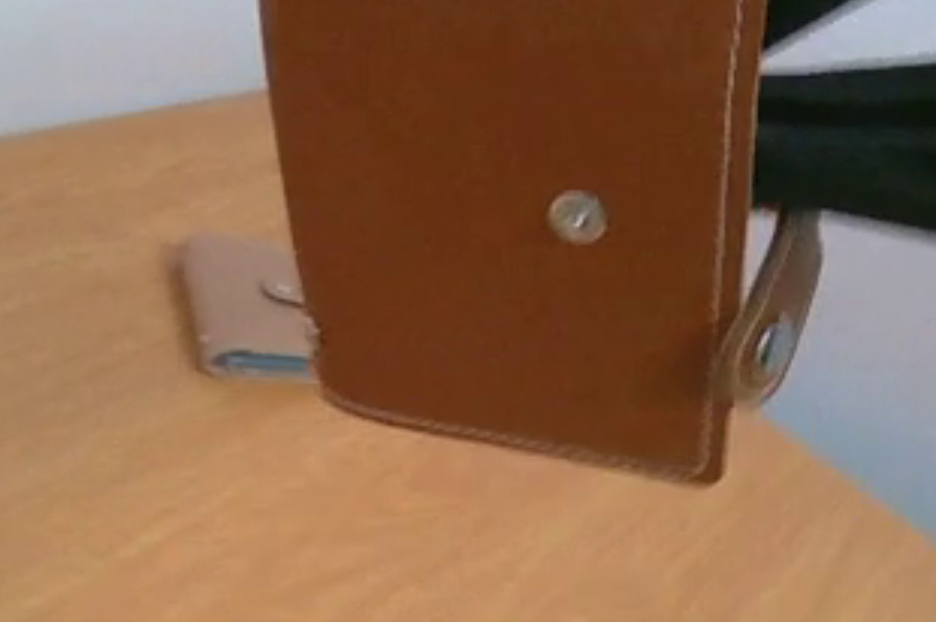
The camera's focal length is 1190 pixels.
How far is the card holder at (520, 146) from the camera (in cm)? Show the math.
True size ≈ 7.2 cm
Edge pixels: (286, 185), (753, 125)
Size in pixels = √((753 - 286)² + (185 - 125)²) = 471 px
Distance from the camera = focal length · true size / size in pixels = 1190 · 7.2 / 471 = 18.2 cm
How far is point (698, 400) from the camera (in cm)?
18.8
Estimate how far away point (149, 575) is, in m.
0.52
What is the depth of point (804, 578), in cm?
67.9
